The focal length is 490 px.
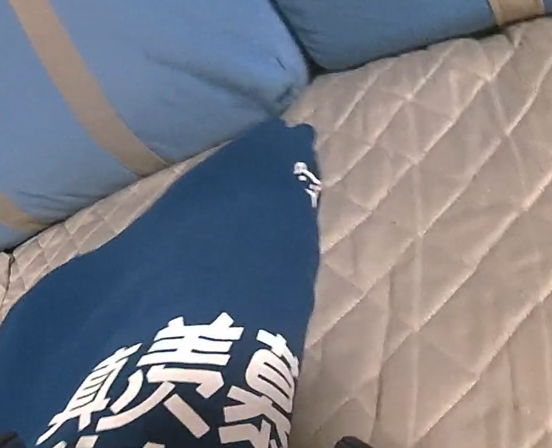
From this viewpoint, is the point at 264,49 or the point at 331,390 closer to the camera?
the point at 331,390

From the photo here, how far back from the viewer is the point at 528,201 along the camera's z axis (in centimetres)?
24.6

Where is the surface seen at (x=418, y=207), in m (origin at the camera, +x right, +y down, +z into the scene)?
(0.085, -0.012, 0.288)

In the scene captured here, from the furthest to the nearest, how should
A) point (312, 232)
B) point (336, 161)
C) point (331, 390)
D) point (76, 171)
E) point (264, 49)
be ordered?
point (76, 171), point (264, 49), point (336, 161), point (312, 232), point (331, 390)

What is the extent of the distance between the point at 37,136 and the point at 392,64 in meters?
0.357

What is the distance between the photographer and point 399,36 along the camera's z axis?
39.6 cm

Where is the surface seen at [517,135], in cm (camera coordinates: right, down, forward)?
(15.3, -6.1, 28.4)

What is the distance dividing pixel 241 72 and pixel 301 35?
0.065 meters

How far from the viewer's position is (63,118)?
0.464 m

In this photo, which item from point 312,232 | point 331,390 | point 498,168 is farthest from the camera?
point 312,232

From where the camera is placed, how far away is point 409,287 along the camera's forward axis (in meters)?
0.253

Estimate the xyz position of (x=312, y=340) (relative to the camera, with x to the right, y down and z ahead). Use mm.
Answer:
(21, 62, 261)

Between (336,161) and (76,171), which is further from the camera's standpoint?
(76,171)

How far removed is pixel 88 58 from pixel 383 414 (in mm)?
398

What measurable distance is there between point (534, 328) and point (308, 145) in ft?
0.758

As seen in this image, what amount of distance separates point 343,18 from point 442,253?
24.1 cm

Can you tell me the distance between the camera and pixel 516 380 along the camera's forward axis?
0.187 meters

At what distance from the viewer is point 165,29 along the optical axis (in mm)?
410

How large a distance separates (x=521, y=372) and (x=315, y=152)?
0.780 feet

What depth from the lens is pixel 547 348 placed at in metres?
0.188

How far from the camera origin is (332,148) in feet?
1.238

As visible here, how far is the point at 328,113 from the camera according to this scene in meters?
0.413

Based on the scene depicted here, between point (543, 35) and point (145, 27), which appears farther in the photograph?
point (145, 27)
